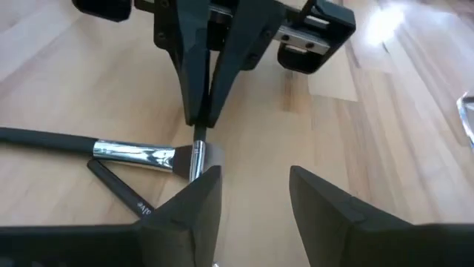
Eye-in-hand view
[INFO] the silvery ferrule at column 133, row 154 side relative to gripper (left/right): left
